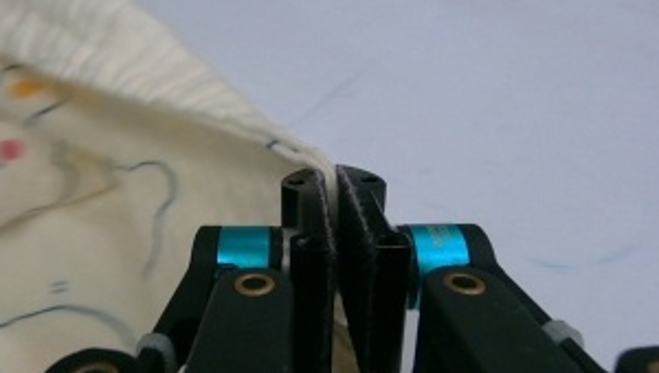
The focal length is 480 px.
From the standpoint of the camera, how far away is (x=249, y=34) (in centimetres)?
26.4

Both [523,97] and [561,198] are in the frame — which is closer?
[561,198]

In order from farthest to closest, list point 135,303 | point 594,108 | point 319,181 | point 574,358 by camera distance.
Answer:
1. point 594,108
2. point 135,303
3. point 319,181
4. point 574,358

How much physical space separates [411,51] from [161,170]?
0.148 meters

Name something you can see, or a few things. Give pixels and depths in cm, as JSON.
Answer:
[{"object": "cloth", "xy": [34, 181], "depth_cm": 17.4}]

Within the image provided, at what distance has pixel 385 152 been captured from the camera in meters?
0.209

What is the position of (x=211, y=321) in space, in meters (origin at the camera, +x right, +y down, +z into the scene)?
(-0.015, 0.018, 0.061)

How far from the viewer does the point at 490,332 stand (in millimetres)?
61

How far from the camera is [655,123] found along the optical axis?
22.0cm

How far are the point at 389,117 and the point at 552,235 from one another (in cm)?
8.3

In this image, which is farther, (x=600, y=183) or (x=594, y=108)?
(x=594, y=108)

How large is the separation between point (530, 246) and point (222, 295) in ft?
0.473

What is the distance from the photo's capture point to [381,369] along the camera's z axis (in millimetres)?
84

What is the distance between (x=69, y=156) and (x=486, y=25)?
219mm

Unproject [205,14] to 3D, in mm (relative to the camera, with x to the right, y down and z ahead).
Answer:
(-74, -102, 276)

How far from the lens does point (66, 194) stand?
174 millimetres

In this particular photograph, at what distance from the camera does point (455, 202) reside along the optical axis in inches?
7.59

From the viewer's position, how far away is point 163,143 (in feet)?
0.547
